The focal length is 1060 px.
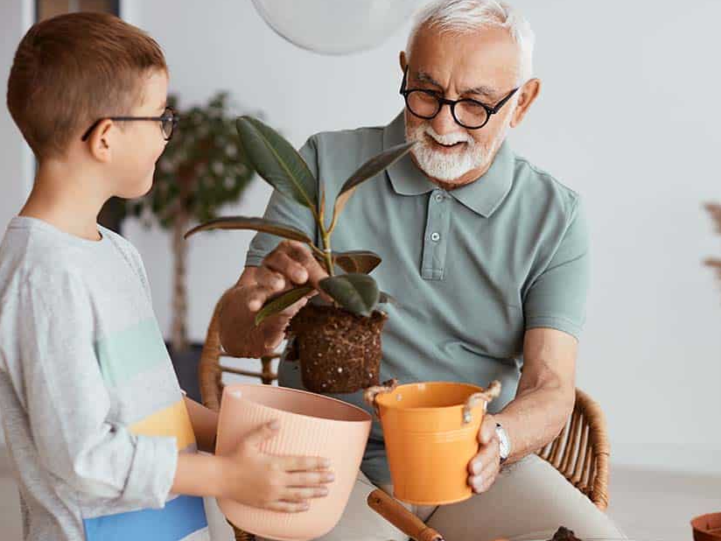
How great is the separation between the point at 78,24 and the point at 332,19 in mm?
398

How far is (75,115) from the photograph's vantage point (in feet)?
4.28

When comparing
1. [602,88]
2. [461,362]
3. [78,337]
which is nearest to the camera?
[78,337]

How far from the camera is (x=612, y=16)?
162 inches

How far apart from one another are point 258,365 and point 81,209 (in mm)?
3437

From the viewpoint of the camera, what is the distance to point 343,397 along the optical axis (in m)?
1.96

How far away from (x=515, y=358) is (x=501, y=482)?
26cm

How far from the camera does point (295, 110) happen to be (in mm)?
4618

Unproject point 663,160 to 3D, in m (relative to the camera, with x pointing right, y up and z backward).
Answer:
(1.18, 0.43, -4.08)

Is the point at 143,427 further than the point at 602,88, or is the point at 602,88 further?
the point at 602,88

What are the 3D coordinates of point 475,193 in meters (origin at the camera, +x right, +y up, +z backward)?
(0.22, 0.15, -2.01)

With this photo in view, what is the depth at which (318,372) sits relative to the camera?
4.49 ft

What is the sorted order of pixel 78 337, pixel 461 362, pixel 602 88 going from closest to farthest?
1. pixel 78 337
2. pixel 461 362
3. pixel 602 88

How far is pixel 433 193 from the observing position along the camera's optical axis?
2.00 metres

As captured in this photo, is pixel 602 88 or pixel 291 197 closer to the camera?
pixel 291 197

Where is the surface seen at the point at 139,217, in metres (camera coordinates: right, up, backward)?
(-0.98, 0.23, -4.79)

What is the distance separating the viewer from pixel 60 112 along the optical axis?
1.30m

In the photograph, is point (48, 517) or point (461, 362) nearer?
point (48, 517)

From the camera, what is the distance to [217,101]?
14.9ft

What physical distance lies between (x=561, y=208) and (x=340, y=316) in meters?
0.78

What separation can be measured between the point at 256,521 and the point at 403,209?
2.87ft

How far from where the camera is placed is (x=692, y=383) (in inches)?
162

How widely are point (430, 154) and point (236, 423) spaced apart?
82 cm
